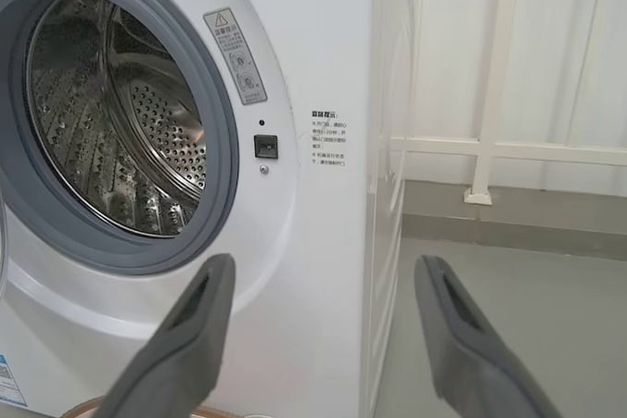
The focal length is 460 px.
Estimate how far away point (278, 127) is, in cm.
41.0
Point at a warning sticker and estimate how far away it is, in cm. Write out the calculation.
Pixel: (222, 21)
Edges: (216, 10), (257, 102)
Apparent span = sqrt((257 - 216)^2 + (102 - 10)^2) = 101 px
Actual span ≈ 8.2 cm
Distance from the camera = focal length * actual span / apparent span = 460 * 8.2 / 101 = 37.3 cm
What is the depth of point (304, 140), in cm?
38.9
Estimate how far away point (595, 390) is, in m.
0.763
